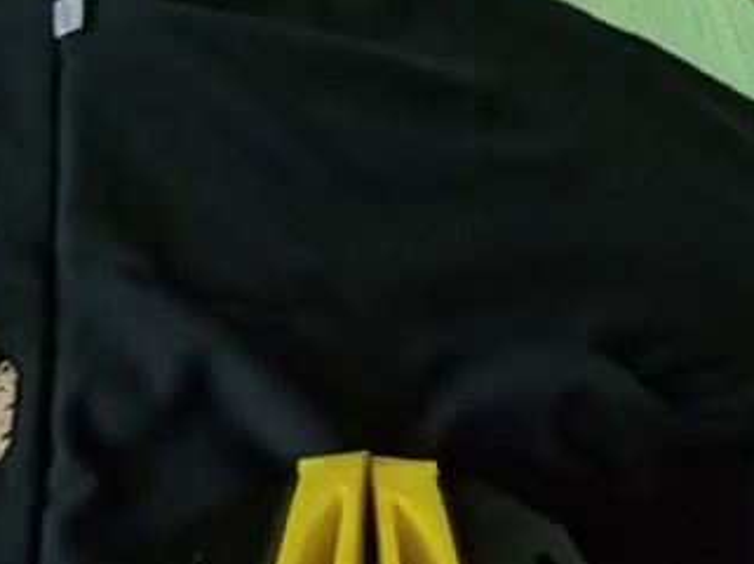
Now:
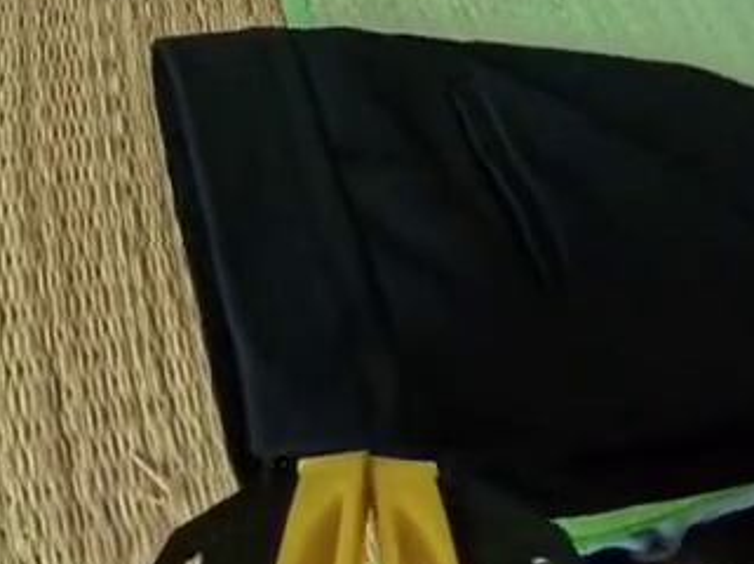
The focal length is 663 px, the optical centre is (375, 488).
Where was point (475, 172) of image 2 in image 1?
[193, 492]
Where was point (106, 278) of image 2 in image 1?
out of view
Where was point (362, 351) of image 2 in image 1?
out of view
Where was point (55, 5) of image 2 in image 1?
out of view
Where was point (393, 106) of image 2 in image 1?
[97, 365]
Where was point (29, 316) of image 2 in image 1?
out of view
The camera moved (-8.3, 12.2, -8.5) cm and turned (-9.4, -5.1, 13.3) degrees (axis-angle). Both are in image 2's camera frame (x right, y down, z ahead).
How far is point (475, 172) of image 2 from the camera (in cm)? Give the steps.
Same point in image 1: (193, 492)
Lens distortion: too large to triangulate
Estimated depth: about 27.7 cm
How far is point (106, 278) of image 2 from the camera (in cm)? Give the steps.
Same point in image 1: out of view, so can't triangulate
Estimated depth: about 23.6 cm
